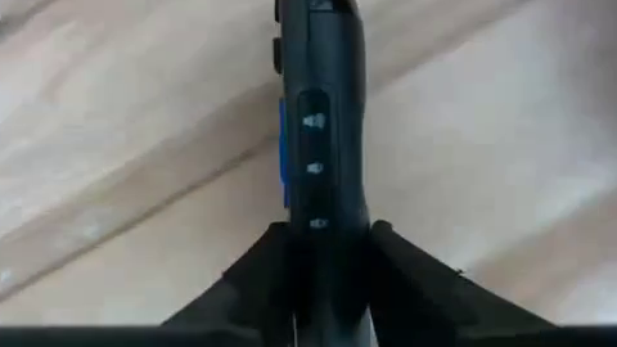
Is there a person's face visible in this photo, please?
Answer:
No, there is no person's face visible in the photo.
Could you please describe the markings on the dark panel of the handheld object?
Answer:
It has three small pale symbols arranged in a line along the panel.
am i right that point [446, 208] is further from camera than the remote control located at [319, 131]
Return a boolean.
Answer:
True
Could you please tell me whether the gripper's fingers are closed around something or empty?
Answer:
The fingers are closed around a black object.
